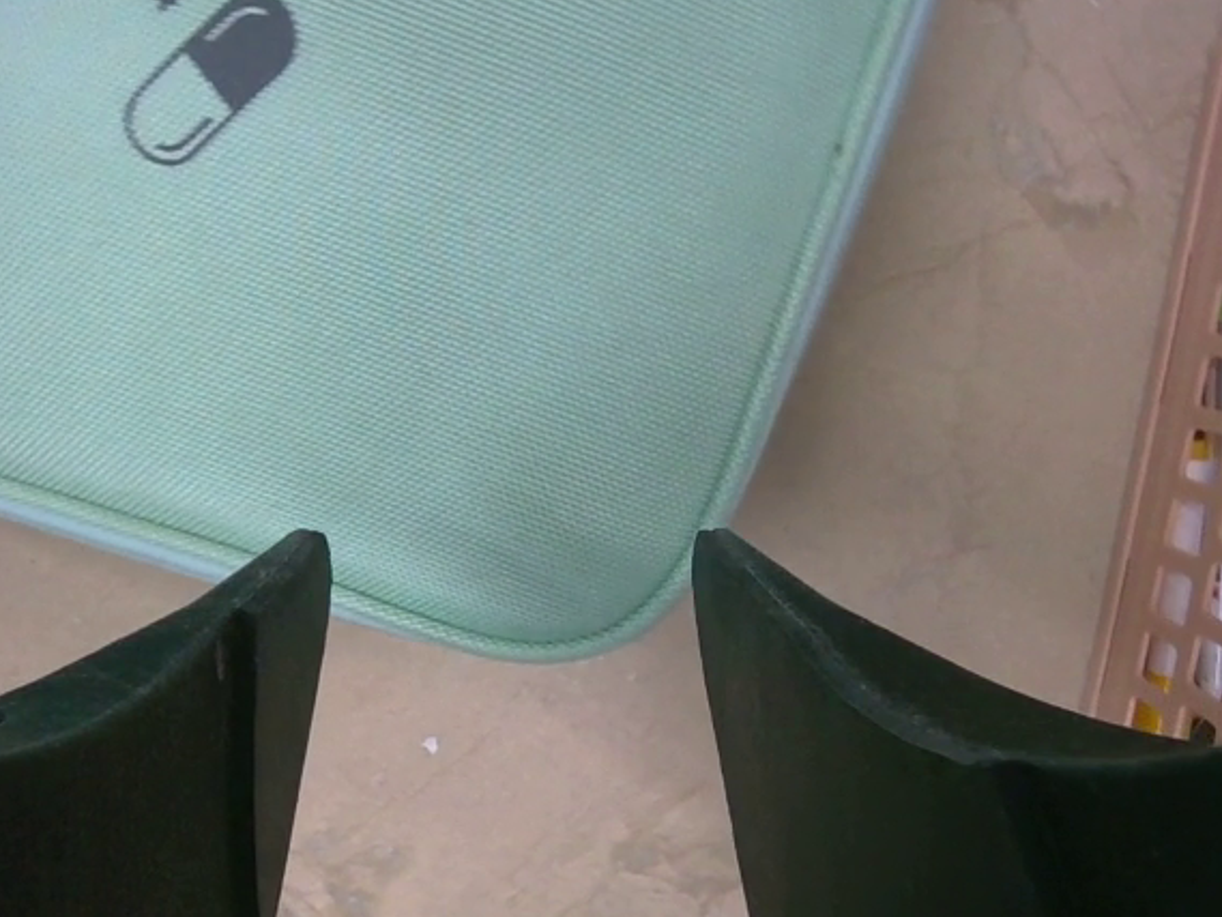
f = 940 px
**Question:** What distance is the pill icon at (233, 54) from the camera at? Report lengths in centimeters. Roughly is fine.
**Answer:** Estimated at 18 centimeters.

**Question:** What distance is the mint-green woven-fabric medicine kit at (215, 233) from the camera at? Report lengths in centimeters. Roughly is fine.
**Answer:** Estimated at 19 centimeters.

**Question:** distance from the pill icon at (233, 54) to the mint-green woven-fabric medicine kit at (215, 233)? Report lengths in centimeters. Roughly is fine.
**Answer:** It comes to 3 centimeters.

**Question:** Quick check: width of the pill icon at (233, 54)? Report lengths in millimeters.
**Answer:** The pill icon at (233, 54): about 16 millimeters.

